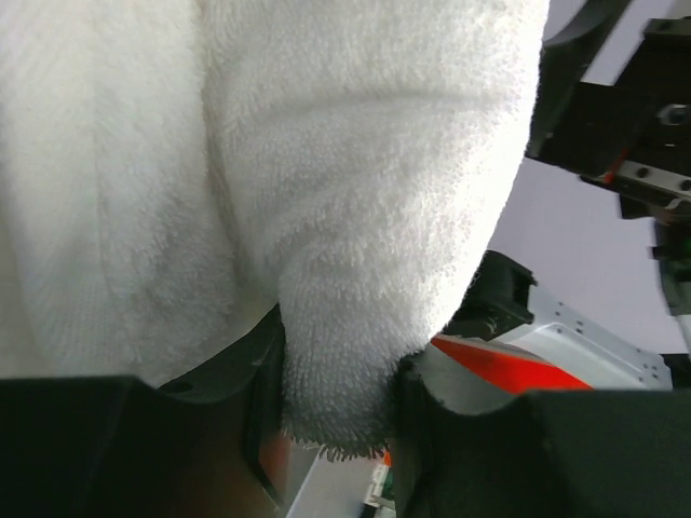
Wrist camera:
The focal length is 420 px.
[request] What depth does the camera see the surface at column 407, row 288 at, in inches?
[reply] ~4.0 inches
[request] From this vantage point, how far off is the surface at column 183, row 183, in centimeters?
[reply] ~12.9 centimeters
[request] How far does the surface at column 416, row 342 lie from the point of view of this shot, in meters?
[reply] ~0.102 meters
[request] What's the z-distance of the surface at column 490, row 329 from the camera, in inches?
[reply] ~16.5 inches
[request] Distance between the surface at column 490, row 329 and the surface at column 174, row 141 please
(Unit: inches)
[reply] ~14.6 inches
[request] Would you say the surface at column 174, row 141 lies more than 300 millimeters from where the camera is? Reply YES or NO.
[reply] NO
